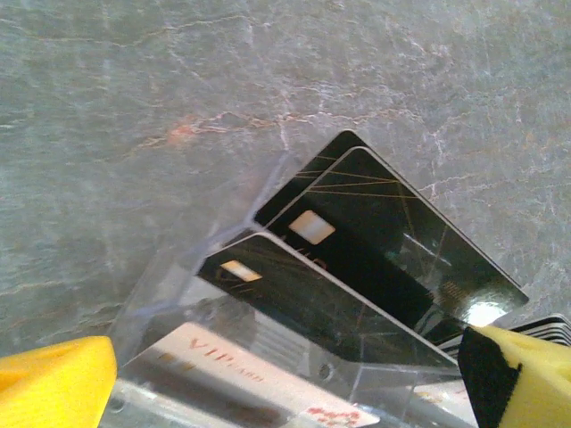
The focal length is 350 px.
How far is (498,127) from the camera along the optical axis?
0.337 meters

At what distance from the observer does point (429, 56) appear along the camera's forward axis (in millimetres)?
296

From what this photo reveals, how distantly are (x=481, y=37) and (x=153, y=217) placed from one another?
0.358 meters

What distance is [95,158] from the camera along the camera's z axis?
159 mm

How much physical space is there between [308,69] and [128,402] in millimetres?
210

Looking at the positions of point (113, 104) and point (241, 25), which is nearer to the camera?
point (113, 104)

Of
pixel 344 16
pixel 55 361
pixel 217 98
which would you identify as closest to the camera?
pixel 55 361

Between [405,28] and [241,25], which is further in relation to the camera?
[405,28]

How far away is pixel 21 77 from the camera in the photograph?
0.488ft

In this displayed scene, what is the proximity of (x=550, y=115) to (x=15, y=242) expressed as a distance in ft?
1.653

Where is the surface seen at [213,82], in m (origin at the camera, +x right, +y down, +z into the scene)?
(-0.037, -0.073, 0.193)

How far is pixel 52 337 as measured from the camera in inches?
5.60

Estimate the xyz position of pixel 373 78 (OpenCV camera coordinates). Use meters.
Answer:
(0.068, -0.100, 0.257)

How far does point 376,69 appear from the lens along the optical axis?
26.1 cm

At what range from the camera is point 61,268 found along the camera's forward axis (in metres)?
0.147

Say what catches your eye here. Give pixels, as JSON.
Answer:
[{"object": "credit cards", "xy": [384, 242]}]

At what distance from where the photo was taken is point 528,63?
1.270ft

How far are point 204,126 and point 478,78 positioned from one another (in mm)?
282
